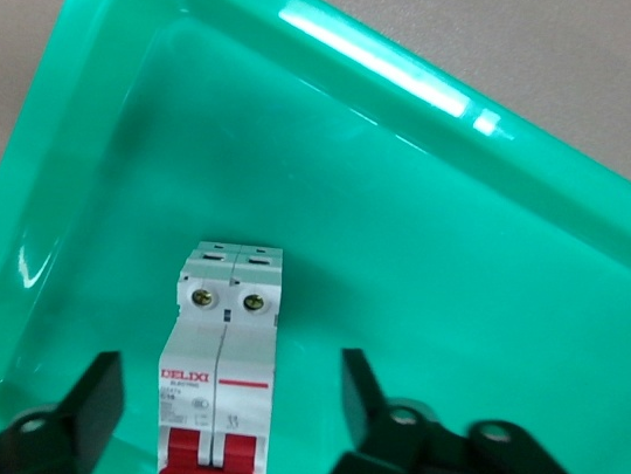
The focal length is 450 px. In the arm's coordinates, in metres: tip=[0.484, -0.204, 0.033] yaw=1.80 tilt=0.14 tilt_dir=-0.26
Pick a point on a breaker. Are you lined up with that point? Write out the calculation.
Breaker: at (223, 375)
Where the gripper would land: (231, 364)
Offset right in the picture ≈ 0.001 m
Offset up in the picture ≈ 0.012 m (measured parallel to the ground, though from here the point appears below the landing spot)
Picture right, in the arm's axes = (cos(yaw), sin(yaw)) = (cos(1.80), sin(1.80)) = (-0.227, 0.974)
Picture up, in the arm's axes = (-sin(yaw), cos(yaw)) = (-0.974, -0.227)
Move = offset right × picture right + offset up × picture up = 0.001 × (-0.227, 0.974) + 0.012 × (-0.974, -0.227) = (-0.012, -0.002) m
New position = tip + move = (0.484, -0.204) + (-0.012, -0.002) = (0.472, -0.206) m
Length of the move = √((-0.012)² + (-0.002)²) = 0.012 m
Lined up (within 0.02 m)? 0.012 < 0.02, so yes
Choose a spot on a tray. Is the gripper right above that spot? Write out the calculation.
Tray: at (410, 221)
Where the gripper would land: (231, 364)
Offset right in the picture ≈ 0.071 m
Offset up in the picture ≈ 0.043 m
Picture right, in the arm's axes = (cos(yaw), sin(yaw)) = (cos(1.80), sin(1.80)) = (-0.227, 0.974)
Picture up, in the arm's axes = (-sin(yaw), cos(yaw)) = (-0.974, -0.227)
Move = offset right × picture right + offset up × picture up = 0.071 × (-0.227, 0.974) + 0.043 × (-0.974, -0.227) = (-0.058, 0.059) m
New position = tip + move = (0.484, -0.204) + (-0.058, 0.059) = (0.426, -0.145) m
Length of the move = √((-0.058)² + 0.059²) = 0.083 m
Lined up (within 0.02 m)? 0.083 ≥ 0.02, so no
